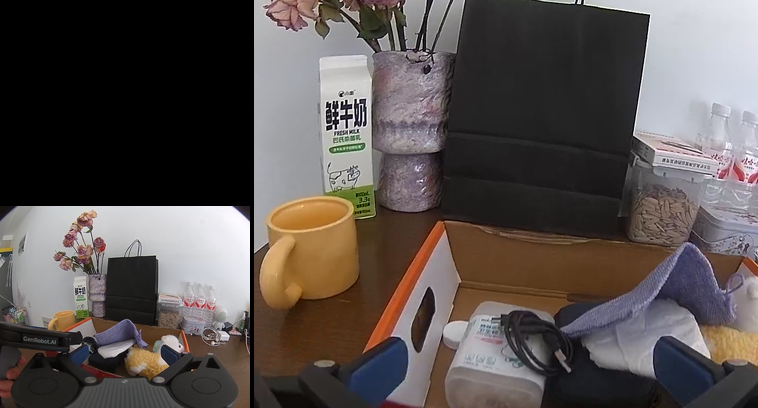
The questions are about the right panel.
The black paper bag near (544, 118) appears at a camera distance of 51.5 cm.
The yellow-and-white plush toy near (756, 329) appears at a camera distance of 23.5 cm.
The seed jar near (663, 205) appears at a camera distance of 52.0 cm.
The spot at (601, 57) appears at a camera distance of 47.8 cm.
